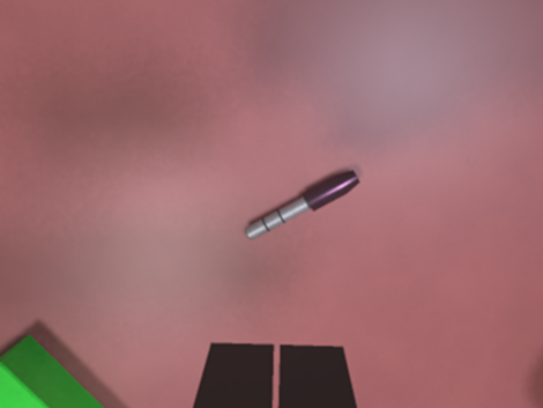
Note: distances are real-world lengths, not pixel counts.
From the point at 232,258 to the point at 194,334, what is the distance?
1.67 inches

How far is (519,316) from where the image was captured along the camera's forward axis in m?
0.207

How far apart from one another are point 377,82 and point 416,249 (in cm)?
7.5

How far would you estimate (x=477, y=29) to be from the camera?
0.177 metres

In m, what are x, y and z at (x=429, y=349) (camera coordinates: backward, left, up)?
(-0.211, -0.075, -0.069)

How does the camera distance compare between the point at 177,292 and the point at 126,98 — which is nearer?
the point at 126,98

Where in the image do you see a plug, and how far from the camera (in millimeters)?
[305, 202], 187 millimeters

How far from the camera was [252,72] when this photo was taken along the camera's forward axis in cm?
18.2

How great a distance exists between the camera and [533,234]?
19.7 cm

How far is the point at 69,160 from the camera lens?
0.627 feet

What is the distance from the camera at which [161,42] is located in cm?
18.0

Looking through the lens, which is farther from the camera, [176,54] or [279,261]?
[279,261]

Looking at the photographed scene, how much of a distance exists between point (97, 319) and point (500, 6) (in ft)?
0.717

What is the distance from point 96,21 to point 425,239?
0.165 metres

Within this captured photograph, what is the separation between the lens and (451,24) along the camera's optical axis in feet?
0.580

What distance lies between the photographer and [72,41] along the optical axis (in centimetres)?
18.0

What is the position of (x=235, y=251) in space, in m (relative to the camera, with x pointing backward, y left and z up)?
(-0.200, 0.016, -0.021)
